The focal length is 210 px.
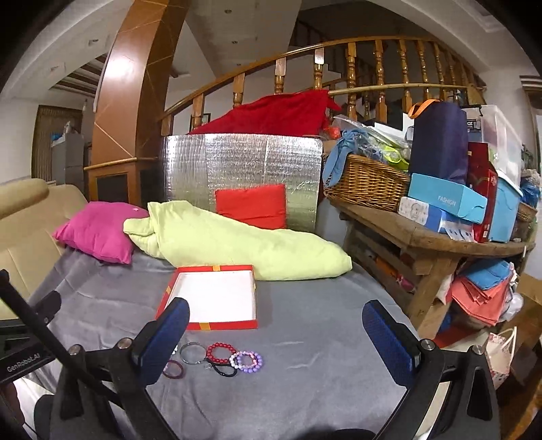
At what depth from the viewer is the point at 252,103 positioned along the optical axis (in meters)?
1.03

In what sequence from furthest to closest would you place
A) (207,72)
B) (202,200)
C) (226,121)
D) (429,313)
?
(207,72) > (202,200) > (226,121) > (429,313)

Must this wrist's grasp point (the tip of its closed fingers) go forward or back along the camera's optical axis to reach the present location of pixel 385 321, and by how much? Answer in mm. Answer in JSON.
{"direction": "back", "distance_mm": 45}

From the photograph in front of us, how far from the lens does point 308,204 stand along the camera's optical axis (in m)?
1.24

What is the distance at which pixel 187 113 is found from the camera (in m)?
1.24

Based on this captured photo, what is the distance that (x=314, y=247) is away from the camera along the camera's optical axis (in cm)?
73.9

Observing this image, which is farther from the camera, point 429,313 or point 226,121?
point 226,121

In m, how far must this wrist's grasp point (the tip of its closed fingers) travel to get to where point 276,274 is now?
0.57

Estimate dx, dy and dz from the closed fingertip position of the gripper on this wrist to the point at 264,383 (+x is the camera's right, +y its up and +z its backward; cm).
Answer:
(-2.0, -24.4, -20.2)

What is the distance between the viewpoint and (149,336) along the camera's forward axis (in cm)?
7.2

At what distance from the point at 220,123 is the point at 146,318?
107.7 centimetres

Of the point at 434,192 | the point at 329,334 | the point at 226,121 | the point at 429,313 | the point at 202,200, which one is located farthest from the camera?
the point at 202,200

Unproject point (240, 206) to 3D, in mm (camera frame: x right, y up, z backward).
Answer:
(-197, 184, -1177)

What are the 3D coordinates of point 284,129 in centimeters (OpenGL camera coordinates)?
(5.6, 63.9, -110.2)

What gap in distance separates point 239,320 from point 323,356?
21.2cm

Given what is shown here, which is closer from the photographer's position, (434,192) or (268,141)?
(434,192)

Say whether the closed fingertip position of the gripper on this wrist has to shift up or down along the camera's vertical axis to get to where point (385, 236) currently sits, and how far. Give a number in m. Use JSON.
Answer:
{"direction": "up", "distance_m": 0.046}

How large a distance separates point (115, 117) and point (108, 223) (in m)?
0.69

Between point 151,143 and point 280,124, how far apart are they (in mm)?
809

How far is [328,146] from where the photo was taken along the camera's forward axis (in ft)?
3.10

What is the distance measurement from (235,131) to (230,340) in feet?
3.56

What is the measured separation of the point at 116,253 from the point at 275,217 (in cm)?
83.9

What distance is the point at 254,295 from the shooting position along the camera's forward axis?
0.60 m

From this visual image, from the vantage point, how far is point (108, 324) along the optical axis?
39.2 centimetres

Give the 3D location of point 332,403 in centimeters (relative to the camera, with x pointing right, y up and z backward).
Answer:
(10.7, -30.4, -28.4)

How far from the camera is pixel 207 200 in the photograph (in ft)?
4.03

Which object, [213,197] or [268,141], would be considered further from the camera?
[213,197]
